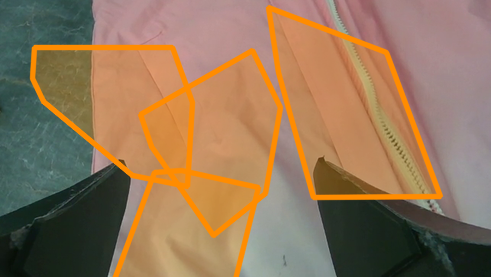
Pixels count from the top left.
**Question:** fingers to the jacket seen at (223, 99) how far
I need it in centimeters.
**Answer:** 18

